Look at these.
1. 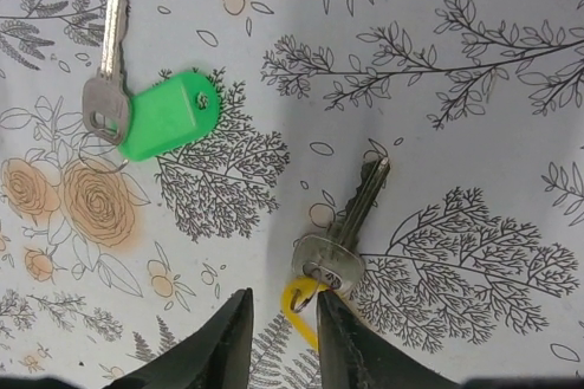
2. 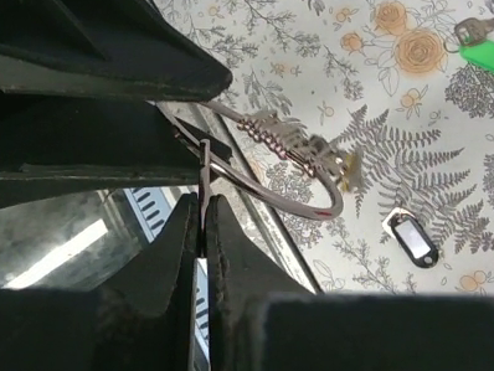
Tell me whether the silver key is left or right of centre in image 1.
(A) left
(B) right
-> (A) left
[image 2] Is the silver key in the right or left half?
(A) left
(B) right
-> (B) right
